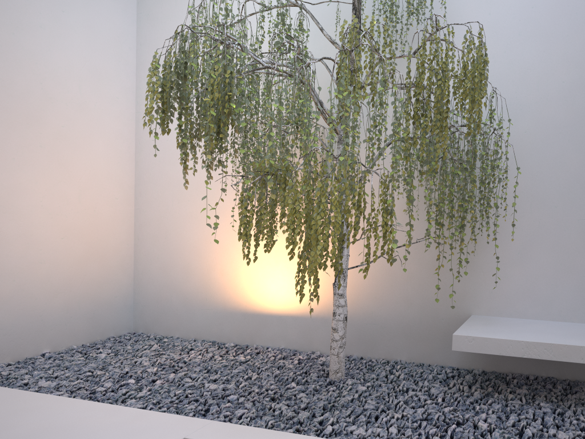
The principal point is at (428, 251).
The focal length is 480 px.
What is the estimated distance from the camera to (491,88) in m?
3.53

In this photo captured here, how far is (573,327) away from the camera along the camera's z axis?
3274 millimetres

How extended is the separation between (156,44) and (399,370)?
11.9 feet

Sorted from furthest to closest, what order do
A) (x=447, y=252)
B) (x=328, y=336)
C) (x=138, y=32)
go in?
(x=138, y=32)
(x=328, y=336)
(x=447, y=252)

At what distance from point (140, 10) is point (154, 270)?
2.35 m

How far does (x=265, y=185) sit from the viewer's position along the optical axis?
8.13 feet

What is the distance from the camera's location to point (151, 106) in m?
2.38

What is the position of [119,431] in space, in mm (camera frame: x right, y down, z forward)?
(-1503, 885, 2365)

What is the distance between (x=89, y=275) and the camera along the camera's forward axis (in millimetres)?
4057

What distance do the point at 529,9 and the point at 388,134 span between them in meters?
1.35

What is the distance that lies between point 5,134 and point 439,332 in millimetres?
3435

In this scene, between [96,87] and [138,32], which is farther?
[138,32]

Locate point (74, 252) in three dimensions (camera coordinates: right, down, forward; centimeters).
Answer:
(-288, 0, 391)

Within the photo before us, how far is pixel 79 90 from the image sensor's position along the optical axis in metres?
3.87

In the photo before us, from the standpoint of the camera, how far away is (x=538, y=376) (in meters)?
3.49

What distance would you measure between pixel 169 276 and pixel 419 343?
243 centimetres

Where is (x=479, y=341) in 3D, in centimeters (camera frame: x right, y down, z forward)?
(32, 55, 294)

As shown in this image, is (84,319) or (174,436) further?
(84,319)

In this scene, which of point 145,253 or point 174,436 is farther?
point 145,253

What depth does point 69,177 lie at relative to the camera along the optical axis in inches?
151

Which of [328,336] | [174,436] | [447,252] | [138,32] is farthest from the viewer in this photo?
[138,32]

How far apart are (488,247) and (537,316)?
2.05 feet

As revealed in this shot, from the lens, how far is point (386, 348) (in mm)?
3837
